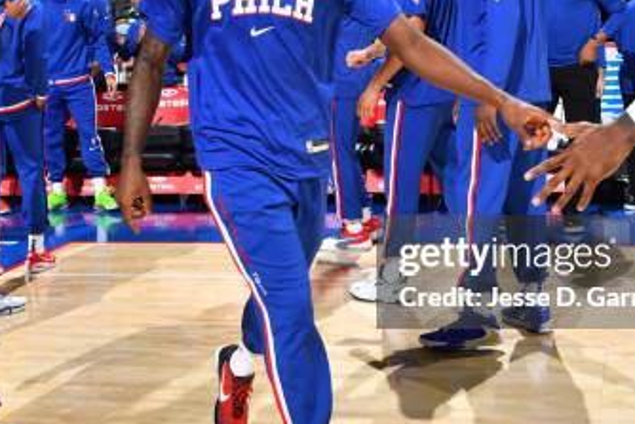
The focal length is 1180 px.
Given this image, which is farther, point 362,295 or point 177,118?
point 177,118

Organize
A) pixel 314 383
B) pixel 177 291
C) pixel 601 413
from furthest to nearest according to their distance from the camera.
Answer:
pixel 177 291
pixel 601 413
pixel 314 383

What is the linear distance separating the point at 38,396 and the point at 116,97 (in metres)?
5.66

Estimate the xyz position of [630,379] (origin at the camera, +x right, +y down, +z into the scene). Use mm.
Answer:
(1226, 654, 4734)

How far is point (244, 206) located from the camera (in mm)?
3441

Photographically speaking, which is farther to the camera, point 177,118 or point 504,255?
point 177,118

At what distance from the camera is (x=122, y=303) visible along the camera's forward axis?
624cm

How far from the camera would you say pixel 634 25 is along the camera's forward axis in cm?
854

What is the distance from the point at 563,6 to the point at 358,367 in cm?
373

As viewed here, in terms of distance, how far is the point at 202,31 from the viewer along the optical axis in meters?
3.52

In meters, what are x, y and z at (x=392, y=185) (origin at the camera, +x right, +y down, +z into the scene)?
(0.37, -0.13, 5.79)

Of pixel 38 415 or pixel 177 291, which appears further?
pixel 177 291

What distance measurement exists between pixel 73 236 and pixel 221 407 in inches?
183

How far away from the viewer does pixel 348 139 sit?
7152 mm

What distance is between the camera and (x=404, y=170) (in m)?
5.78

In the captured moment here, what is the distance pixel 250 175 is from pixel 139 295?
122 inches

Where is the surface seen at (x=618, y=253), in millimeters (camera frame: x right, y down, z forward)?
(1820, 250, 7244)

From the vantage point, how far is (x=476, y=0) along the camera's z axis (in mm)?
5044

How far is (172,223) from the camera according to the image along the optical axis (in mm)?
8829

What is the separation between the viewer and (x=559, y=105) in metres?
8.96

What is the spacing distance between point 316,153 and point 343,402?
134cm

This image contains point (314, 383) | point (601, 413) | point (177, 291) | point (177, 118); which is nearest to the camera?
point (314, 383)

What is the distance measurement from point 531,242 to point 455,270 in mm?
1366
